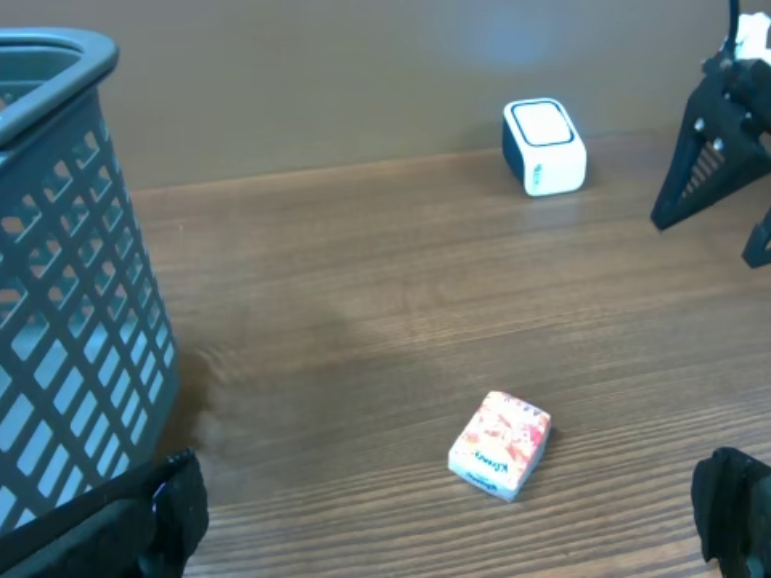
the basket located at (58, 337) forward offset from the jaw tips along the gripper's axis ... 16.6 centimeters
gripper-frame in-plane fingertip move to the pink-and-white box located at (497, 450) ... right by 2.9 centimeters, then down by 21.1 centimeters
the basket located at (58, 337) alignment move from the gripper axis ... left by 21.4 centimeters, then down by 7.2 centimeters
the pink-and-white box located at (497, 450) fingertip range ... 31.5 centimeters
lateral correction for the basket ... left
